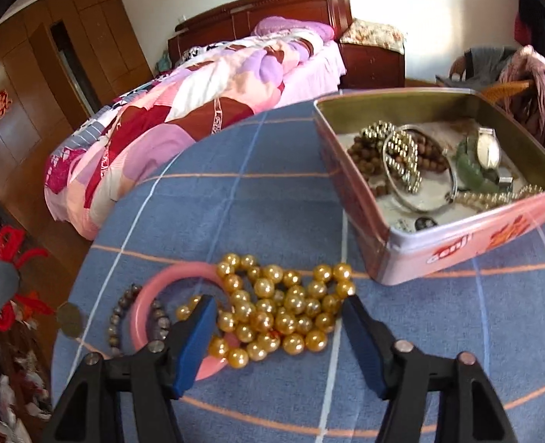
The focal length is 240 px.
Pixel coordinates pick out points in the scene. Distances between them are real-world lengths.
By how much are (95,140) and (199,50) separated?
4.903 feet

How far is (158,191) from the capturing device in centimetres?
22.1

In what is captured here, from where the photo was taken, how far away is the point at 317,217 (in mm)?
167

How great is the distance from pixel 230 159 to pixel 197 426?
224 mm

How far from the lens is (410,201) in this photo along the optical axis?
6.00 inches

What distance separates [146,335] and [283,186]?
0.152 m

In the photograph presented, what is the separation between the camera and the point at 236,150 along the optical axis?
0.776 ft

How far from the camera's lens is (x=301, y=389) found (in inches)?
3.80

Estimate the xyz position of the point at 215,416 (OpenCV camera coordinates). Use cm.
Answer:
(-3.2, 10.4, 9.3)

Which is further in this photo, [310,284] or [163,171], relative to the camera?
[163,171]

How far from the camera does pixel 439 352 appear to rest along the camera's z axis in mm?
88

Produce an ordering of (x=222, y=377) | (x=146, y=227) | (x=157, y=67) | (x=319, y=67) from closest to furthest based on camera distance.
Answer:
(x=222, y=377) → (x=146, y=227) → (x=319, y=67) → (x=157, y=67)

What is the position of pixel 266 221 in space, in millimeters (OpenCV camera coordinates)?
(-5, 0, 174)

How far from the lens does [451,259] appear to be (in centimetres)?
10.9

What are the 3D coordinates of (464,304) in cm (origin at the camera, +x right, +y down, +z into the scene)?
(11.3, 4.6, 9.9)

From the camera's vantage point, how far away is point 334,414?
84 millimetres

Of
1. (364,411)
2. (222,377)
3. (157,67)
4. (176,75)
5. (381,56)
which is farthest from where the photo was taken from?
(157,67)

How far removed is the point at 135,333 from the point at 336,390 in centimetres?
12.5

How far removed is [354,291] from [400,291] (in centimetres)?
2.8

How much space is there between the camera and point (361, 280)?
129 mm

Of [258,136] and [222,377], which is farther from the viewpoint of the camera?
[258,136]

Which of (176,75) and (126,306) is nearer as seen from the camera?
(126,306)

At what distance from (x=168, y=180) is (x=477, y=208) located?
283mm
